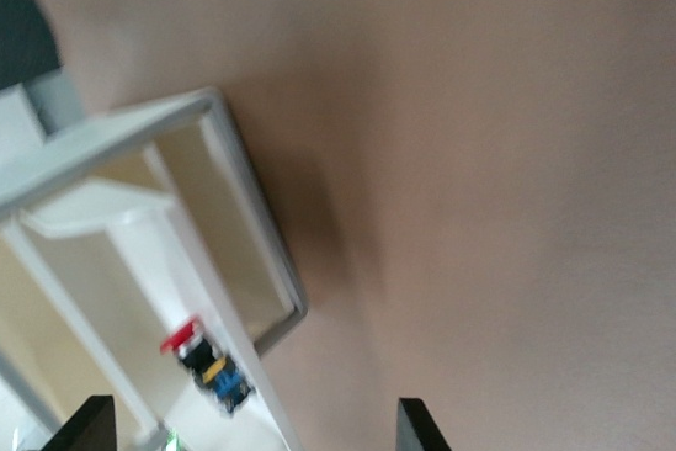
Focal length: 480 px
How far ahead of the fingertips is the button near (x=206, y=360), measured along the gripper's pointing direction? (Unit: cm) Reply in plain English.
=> Only counting the approach direction, the button near (x=206, y=360) is forward of the fingertip plane by 21.1 cm.
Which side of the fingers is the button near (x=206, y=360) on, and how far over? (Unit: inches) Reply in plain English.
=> The lateral shift required before the jaws line up with the button near (x=206, y=360) is 2.1 in to the left.
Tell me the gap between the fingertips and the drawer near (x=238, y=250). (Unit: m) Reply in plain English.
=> The gap between the jaw tips and the drawer near (x=238, y=250) is about 0.404 m.
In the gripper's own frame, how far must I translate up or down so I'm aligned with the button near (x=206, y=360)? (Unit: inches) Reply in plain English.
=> The gripper's vertical error to the button near (x=206, y=360), expressed in its own frame, is 1.9 in down.
